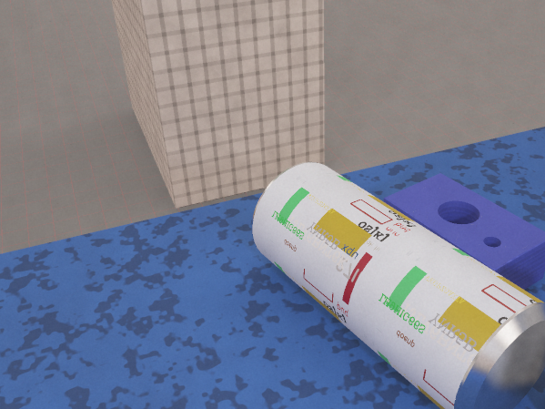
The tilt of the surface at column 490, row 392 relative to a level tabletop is 90°.
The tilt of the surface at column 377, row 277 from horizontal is 45°.
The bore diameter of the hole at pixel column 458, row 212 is 2.0 cm.
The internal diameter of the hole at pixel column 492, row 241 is 0.8 cm.
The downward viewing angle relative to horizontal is 34°.
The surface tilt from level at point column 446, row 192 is 0°.
